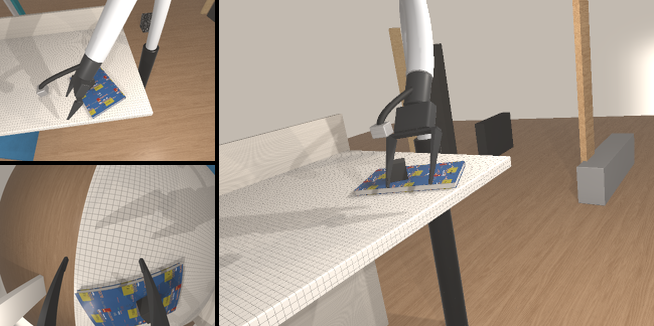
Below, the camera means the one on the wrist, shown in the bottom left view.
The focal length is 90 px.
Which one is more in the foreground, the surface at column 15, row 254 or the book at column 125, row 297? book at column 125, row 297
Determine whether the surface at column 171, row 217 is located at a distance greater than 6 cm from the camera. Yes
